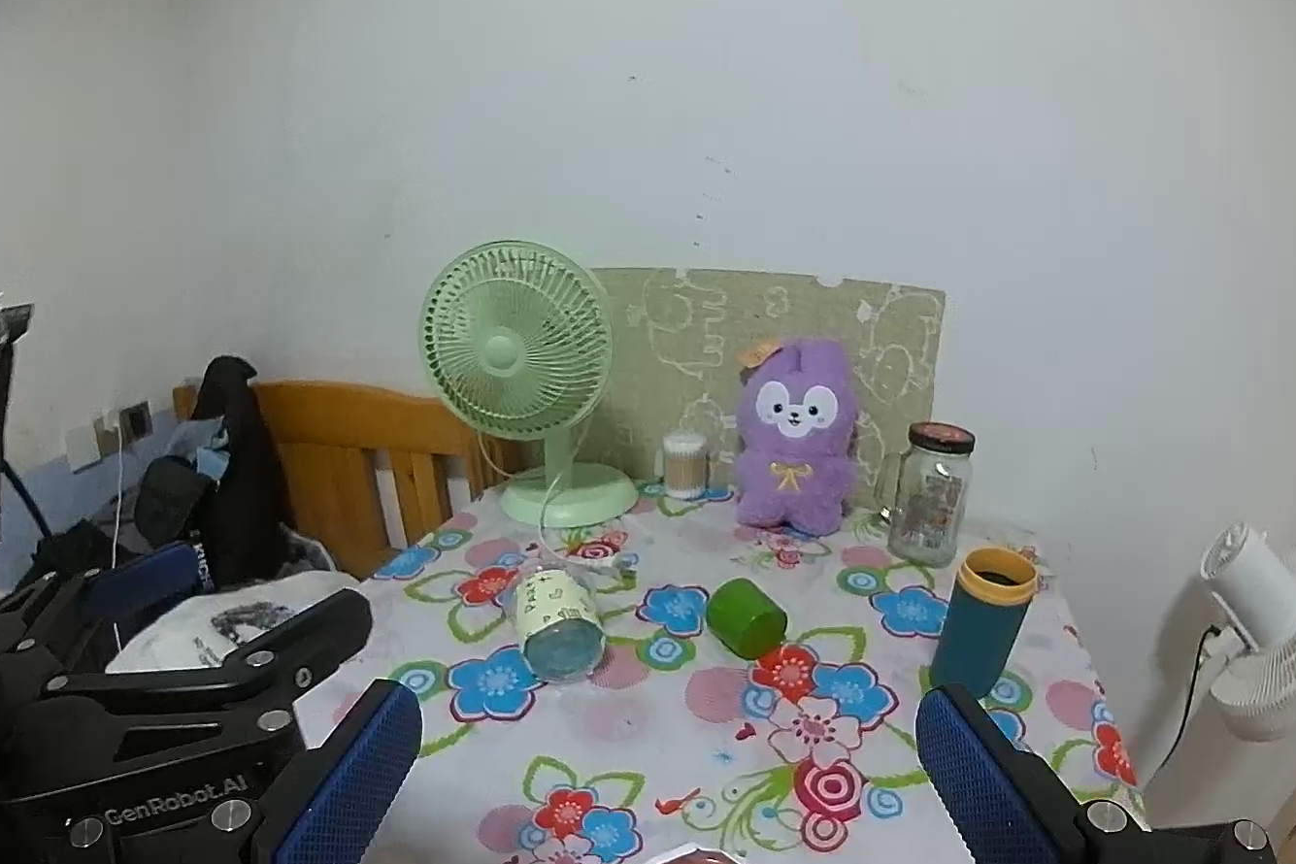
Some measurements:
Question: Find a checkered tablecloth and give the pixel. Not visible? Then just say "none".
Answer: none

Question: Where in the image do you see the purple plush, and how far from the camera (in cm)? Not visible? Then just say "none".
Answer: (794,436), 63 cm

Question: Is there a small green cup in view? Yes or no?
Answer: yes

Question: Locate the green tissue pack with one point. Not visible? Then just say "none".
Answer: none

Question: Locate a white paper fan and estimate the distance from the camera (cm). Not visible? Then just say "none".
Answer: none

Question: Where in the image can you see the green desk fan? Not visible? Then just say "none".
Answer: (527,378)

